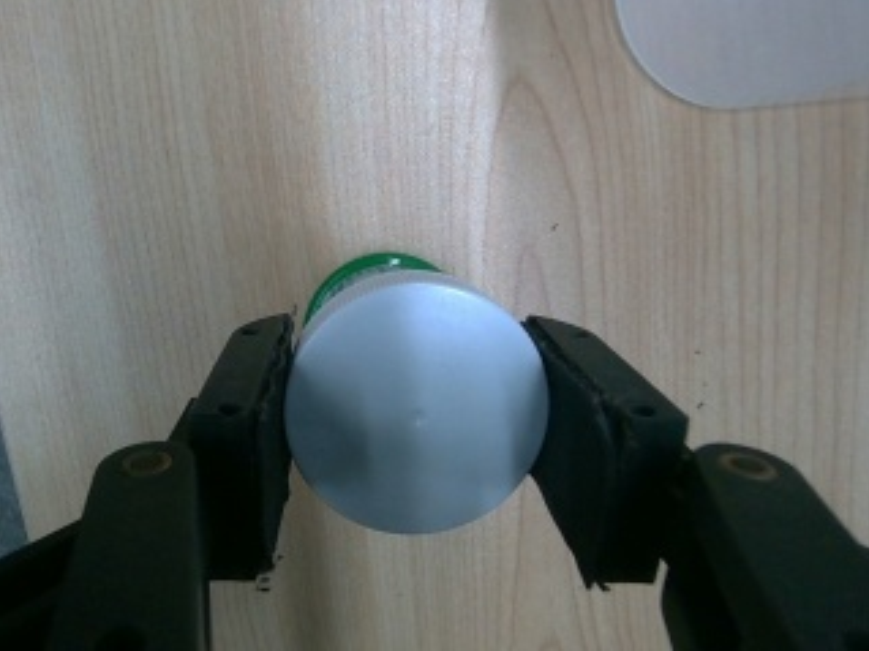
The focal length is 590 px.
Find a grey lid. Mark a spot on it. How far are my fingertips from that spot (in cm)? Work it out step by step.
Where the fingertips would meet: pixel (402, 358), depth ≈ 11.2 cm
Grey lid: pixel (418, 393), depth ≈ 7.7 cm
Ahead = object depth - fingertip depth = 7.7 - 11.2 = -3.5 cm
Right of the fingertips ≈ -0.1 cm
Down from the fingertips ≈ 0.3 cm
Straight-line distance = √(ahead² + right² + down²) = √((-3.5)² + (-0.1)² + 0.3²) = 3.5 cm
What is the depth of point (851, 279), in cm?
14.6
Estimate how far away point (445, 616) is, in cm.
15.9
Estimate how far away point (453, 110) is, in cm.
13.5
